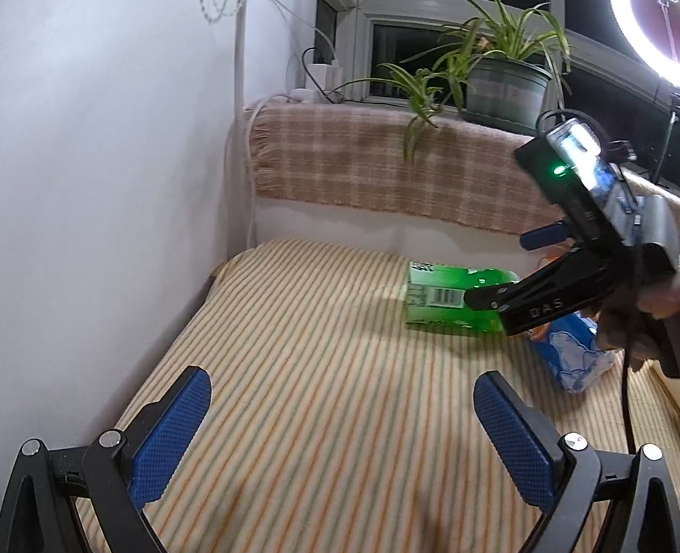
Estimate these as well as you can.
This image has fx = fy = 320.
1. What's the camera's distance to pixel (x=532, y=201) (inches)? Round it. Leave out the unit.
14
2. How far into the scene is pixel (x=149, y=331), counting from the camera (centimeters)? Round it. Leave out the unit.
32
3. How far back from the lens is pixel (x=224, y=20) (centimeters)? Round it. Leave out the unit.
30
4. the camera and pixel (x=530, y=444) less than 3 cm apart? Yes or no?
No.
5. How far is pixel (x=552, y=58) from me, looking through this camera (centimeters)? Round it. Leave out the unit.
75
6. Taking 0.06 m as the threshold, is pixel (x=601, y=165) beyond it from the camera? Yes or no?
Yes.
